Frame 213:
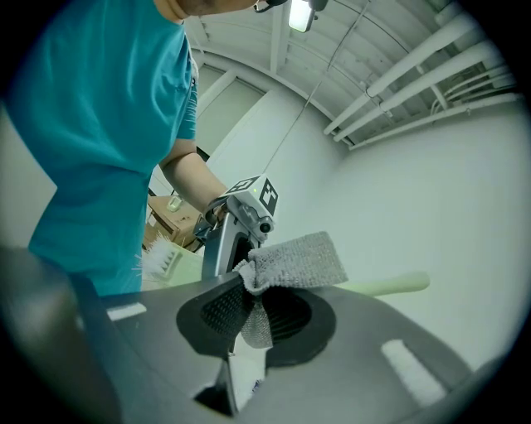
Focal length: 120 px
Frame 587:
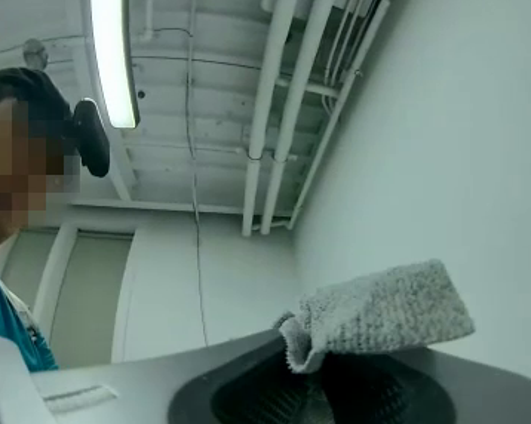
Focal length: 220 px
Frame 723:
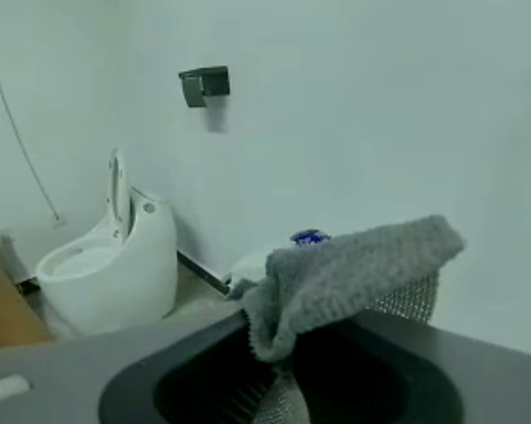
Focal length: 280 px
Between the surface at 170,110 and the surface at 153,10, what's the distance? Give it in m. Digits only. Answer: 0.50
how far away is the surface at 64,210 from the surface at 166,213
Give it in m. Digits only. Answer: 0.87
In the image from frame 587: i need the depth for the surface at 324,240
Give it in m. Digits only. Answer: 1.44
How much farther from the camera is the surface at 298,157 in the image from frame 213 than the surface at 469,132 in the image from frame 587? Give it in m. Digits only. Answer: 1.23
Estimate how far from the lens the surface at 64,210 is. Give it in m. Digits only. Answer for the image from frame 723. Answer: 1.63
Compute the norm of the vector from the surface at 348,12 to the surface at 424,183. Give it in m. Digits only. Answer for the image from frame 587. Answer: 0.93
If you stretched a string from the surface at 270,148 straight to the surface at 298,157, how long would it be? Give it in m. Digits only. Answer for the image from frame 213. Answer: 0.41
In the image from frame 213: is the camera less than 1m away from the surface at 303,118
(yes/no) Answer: No.
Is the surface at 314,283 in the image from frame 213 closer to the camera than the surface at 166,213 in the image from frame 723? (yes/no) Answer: Yes.
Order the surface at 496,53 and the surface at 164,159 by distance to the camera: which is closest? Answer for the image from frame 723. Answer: surface at 496,53
